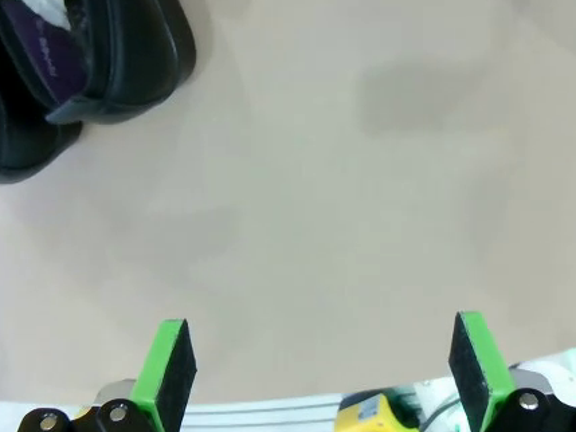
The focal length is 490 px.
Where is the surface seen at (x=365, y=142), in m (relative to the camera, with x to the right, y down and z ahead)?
(0.047, -0.044, 0.288)

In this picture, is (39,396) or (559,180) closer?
(559,180)

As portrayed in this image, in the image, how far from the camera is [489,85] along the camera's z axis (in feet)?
0.821

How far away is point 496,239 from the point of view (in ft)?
0.960

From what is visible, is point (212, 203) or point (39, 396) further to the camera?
point (39, 396)

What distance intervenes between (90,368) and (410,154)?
1.345ft

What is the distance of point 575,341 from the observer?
311mm

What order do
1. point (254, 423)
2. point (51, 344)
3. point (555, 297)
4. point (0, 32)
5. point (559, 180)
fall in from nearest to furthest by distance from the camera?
point (0, 32) → point (559, 180) → point (555, 297) → point (51, 344) → point (254, 423)

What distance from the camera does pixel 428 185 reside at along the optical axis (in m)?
0.289

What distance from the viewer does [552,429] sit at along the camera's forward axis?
0.273 ft

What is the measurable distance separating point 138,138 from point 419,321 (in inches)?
9.41

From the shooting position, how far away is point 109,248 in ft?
1.282

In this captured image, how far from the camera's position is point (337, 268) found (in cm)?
33.6

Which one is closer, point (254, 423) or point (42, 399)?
point (42, 399)

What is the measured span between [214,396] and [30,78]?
33.3 cm

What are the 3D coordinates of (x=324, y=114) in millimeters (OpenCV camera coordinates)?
(21, -60, 286)

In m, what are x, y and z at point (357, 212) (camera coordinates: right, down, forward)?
(0.045, -0.002, 0.311)

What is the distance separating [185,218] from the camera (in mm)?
352

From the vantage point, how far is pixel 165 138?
325 mm

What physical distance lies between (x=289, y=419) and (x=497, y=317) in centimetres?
41.9

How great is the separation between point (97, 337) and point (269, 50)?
336 millimetres

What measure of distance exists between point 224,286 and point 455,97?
0.220 metres

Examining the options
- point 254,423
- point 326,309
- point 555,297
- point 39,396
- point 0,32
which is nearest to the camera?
point 0,32
